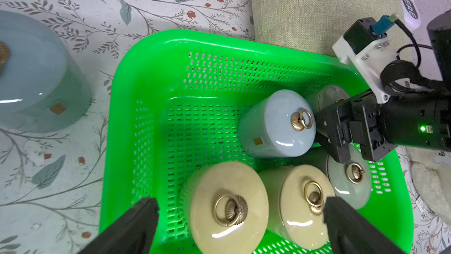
To carry something from the blue-grey canister at (35, 75) over to the grey-green canister at (324, 96), which direction in the camera image does the arm travel, right or left?
right

Would swinging the camera left bring the grey-green canister at (324, 96) closer to the middle of the image?
no

Which side of the blue-grey canister at (35, 75) is its near side to the gripper, left or right, as the camera sees it?
right

Suppose a leash fixed at the camera lets a toy go as far as the grey-green canister at (324, 96) at most. Could the toy get to the blue-grey canister at (35, 75)?
yes

